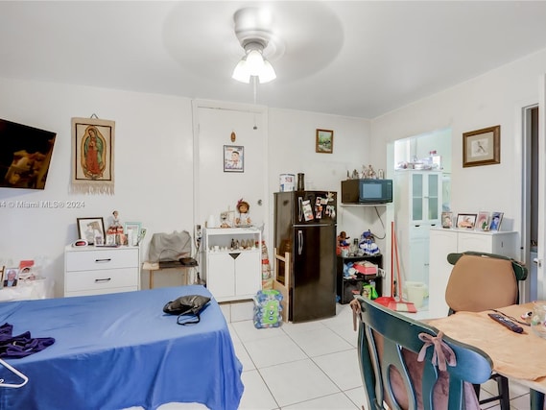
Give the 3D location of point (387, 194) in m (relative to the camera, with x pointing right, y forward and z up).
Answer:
(1.59, 4.13, 0.15)

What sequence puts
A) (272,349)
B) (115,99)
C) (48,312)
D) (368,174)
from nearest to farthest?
(48,312) → (272,349) → (115,99) → (368,174)

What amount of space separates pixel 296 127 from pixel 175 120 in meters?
1.66

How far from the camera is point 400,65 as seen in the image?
2.81 metres

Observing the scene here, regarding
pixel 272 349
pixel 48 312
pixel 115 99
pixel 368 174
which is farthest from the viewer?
pixel 368 174

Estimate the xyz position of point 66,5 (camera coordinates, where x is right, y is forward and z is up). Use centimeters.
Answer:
(-136, 192, 132)

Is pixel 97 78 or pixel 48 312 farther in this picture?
pixel 97 78

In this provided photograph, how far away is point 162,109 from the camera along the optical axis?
3.63 m

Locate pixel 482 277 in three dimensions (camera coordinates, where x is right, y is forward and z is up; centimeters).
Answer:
(149, 212, -52)

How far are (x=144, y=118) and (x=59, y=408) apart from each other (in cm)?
300

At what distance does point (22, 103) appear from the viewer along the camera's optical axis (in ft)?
10.1

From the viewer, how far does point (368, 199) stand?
403 centimetres

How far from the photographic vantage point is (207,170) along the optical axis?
150 inches

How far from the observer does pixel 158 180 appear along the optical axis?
362cm

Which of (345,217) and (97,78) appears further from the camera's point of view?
(345,217)

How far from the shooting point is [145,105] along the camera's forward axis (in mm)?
3557

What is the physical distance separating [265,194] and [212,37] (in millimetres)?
2171

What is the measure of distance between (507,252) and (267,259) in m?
2.60

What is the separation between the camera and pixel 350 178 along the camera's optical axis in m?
4.40

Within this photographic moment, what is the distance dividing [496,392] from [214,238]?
306cm

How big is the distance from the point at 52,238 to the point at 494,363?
3.88m

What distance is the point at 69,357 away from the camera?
1.45 meters

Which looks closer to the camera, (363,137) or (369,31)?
(369,31)
